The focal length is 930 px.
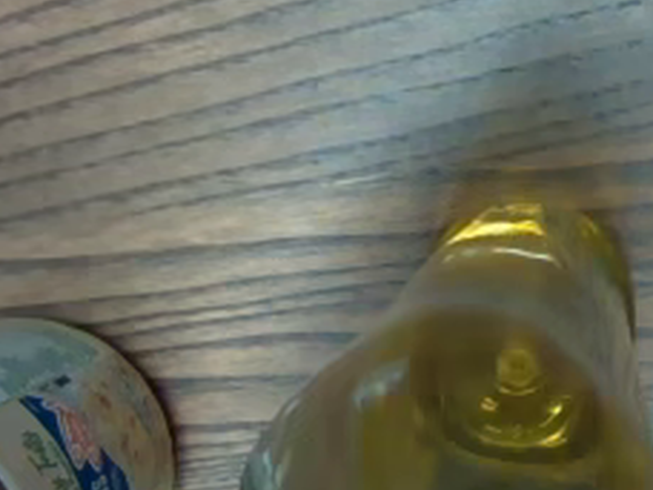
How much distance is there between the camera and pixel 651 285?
192 millimetres

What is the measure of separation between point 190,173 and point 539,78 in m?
0.081

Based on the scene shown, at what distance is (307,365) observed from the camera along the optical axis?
21.5cm

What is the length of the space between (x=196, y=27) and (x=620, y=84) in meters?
0.094

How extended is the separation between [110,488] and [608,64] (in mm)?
132

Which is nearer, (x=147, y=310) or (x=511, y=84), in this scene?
(x=511, y=84)

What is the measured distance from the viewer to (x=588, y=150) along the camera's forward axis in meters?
0.192

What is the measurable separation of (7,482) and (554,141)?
0.121m

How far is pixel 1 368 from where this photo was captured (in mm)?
192

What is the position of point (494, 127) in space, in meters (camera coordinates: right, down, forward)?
(0.036, -0.025, 0.196)

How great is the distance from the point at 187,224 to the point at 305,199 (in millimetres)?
28

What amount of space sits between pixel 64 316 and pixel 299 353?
0.056 meters

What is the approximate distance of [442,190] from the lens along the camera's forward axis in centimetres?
20.1

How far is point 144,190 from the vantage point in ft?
0.722

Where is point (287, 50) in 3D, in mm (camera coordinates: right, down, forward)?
(-7, -43, 207)

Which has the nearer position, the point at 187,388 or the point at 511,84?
the point at 511,84

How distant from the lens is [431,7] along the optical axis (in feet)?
0.645

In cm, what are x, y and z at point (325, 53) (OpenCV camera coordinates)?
(0.1, -4.2, 20.4)

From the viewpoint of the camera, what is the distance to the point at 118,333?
0.226 m

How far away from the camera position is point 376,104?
203 mm
